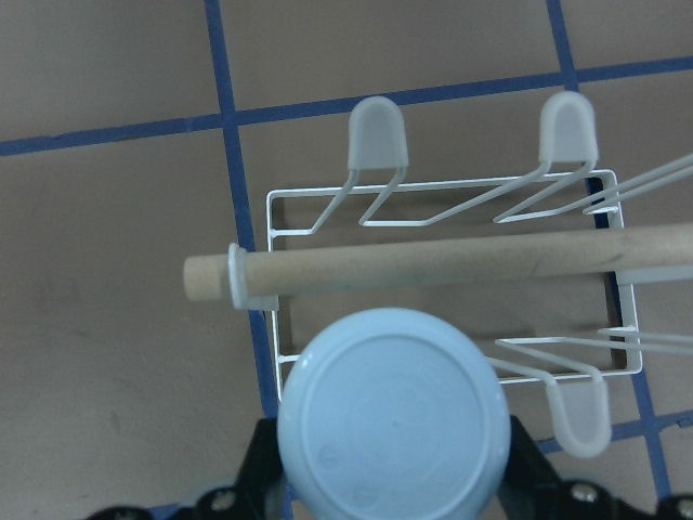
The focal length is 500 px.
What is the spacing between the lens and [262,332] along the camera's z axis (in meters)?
0.32

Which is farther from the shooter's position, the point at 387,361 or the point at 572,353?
the point at 572,353

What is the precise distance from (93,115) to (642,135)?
0.37 metres

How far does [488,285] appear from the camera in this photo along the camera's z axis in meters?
0.33

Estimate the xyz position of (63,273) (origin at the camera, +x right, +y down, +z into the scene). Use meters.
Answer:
(-0.180, 0.008, 0.316)

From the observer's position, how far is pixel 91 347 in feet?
1.02

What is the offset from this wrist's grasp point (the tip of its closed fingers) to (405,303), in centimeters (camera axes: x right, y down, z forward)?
(2.5, -3.0, 16.3)

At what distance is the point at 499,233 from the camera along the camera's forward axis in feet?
1.09

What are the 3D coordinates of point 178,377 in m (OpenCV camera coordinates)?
(-0.106, 0.073, 0.313)

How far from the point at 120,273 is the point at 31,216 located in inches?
2.68

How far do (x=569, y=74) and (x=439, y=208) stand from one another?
0.442ft

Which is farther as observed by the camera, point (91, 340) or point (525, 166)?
point (525, 166)

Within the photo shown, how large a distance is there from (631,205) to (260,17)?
0.924 ft

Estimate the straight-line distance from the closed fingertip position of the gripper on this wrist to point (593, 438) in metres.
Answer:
0.07

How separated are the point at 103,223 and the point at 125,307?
5.5 cm

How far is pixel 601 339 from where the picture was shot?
0.33 meters

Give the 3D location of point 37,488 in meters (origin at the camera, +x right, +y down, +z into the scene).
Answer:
(-0.187, 0.137, 0.300)

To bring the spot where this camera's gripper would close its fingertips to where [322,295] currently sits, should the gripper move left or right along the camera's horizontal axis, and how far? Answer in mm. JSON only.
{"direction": "left", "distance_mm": 29}

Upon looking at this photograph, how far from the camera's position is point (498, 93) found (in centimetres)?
34.5

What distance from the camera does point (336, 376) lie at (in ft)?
0.47

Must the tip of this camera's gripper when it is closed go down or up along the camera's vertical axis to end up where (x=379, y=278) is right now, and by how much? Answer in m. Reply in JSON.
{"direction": "up", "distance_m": 0.052}

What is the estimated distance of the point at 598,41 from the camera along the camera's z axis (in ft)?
1.16

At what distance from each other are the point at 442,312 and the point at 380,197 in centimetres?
8.4

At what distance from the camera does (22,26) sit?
334 millimetres

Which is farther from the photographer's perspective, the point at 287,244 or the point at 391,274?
the point at 287,244
